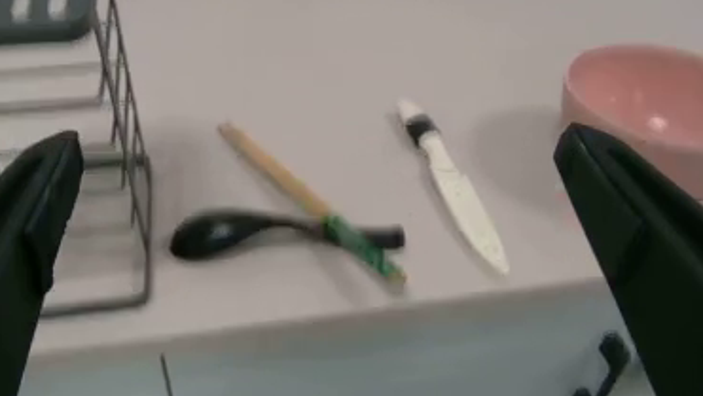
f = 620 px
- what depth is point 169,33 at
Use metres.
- Around 0.680m
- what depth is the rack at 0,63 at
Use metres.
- Around 0.611m
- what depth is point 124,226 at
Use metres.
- Around 0.441m
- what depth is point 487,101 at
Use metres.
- Around 0.603m
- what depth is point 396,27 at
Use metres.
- Around 0.715m
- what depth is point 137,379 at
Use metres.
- Around 0.407m
